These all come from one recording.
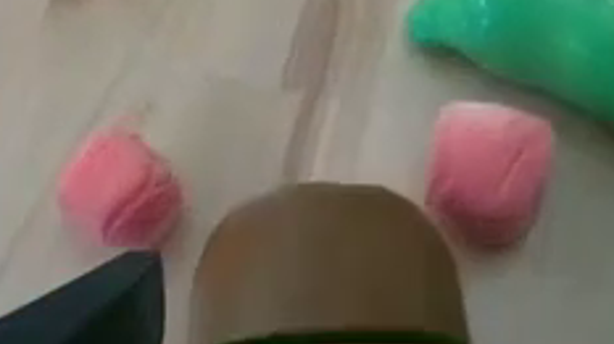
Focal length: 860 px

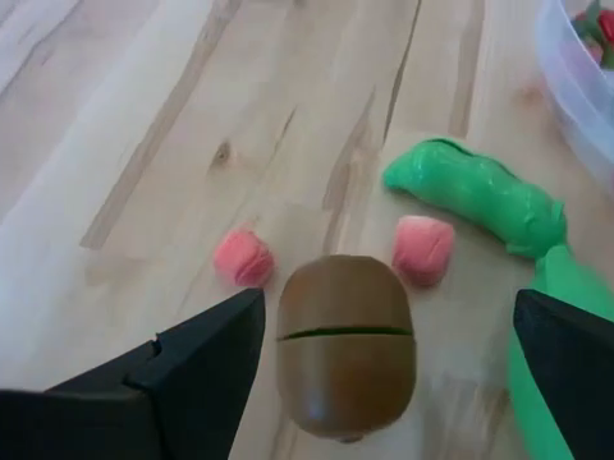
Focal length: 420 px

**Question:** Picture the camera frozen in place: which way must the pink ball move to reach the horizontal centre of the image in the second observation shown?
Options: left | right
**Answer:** left

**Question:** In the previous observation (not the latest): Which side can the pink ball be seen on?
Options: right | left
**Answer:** right

